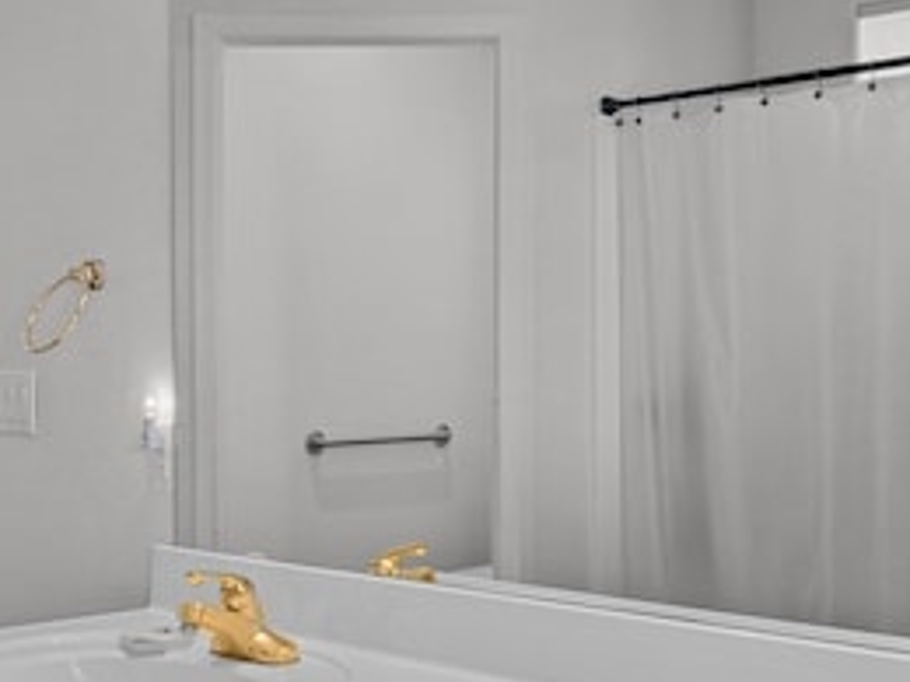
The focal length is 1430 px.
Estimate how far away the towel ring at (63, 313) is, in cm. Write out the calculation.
Opposite edges: (99, 258), (28, 352)
Physical size ≈ 20.3 cm
Apparent size = √((99 − 28)² + (352 − 258)²) = 118 px
Depth = focal length × physical size ÷ apparent size = 1430 × 20.3 ÷ 118 = 246.0 cm
